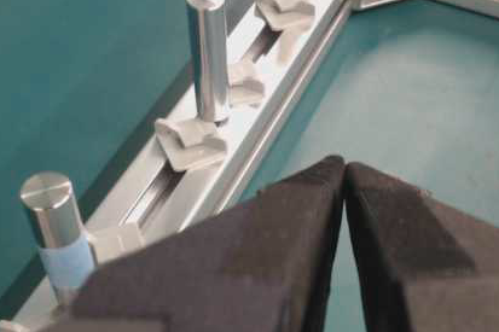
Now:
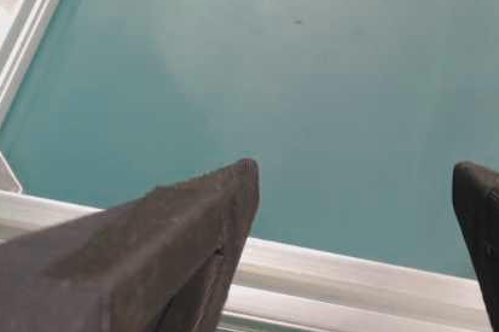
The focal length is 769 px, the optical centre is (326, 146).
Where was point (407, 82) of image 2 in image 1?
out of view
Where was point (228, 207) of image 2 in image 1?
on the gripper
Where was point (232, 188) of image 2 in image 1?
on the gripper
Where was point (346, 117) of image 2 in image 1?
out of view
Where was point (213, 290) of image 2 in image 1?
on the gripper
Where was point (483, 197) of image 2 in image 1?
on the gripper
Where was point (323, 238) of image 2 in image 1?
out of view
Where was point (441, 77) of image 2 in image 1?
out of view
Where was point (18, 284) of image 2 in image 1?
on the gripper
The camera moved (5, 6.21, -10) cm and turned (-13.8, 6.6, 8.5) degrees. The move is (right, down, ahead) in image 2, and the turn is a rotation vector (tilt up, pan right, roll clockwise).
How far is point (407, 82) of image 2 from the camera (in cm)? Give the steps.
In image 1: out of view, so can't triangulate
Estimated depth ≈ 35.2 cm
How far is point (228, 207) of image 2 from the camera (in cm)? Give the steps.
In image 1: it moves with the camera, so can't triangulate
Estimated depth ≈ 14.5 cm
